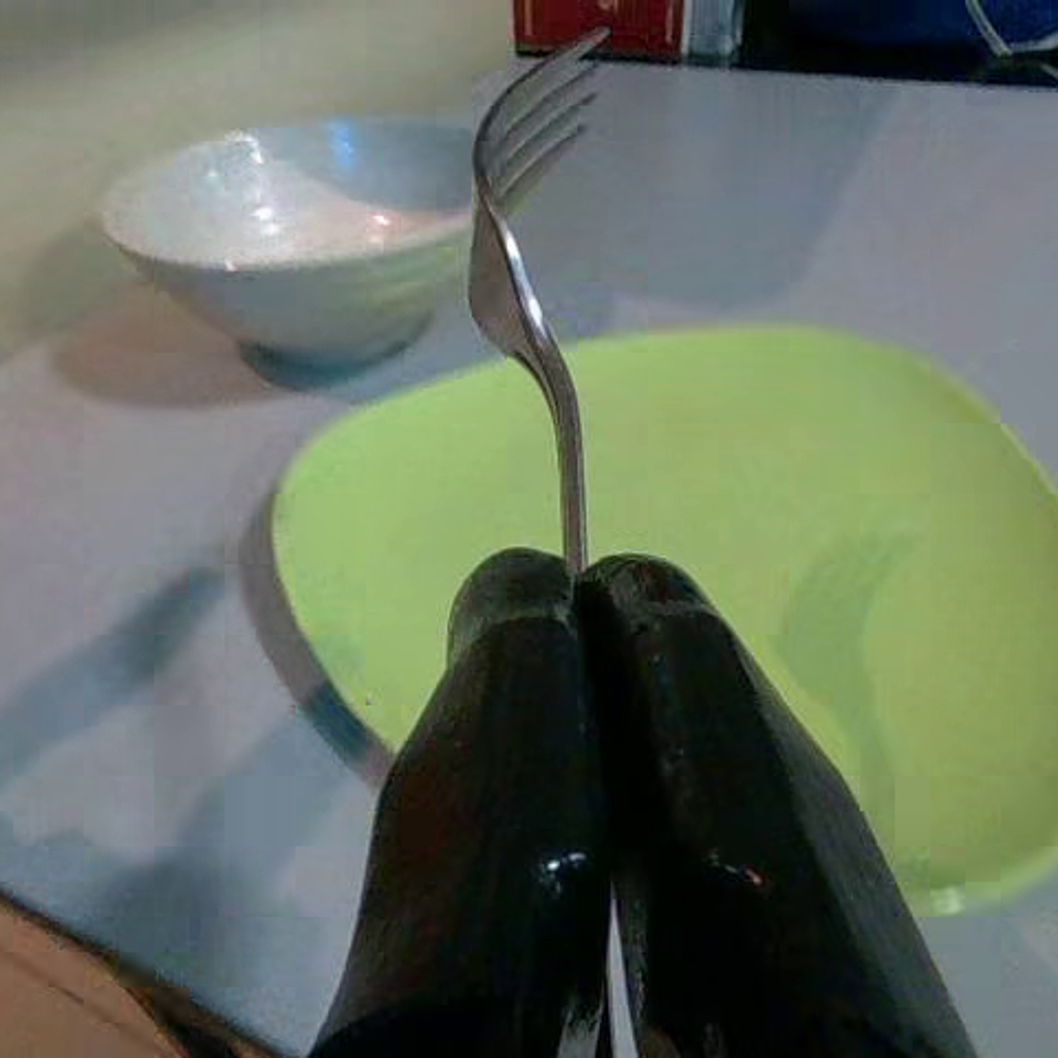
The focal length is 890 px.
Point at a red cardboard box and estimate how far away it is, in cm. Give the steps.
Pixel: (635, 34)
Edges: (516, 30), (682, 30)
Span in the image = 682 - 516 = 166 px
Actual span ≈ 14.0 cm
Depth = focal length × actual span / span in the image = 890 × 14.0 / 166 = 75.1 cm
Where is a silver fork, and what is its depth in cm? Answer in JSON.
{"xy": [534, 122], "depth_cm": 14.0}
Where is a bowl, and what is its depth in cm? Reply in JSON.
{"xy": [254, 214], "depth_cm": 38.7}
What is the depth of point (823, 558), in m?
0.244
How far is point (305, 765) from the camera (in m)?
0.214
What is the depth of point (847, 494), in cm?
26.1
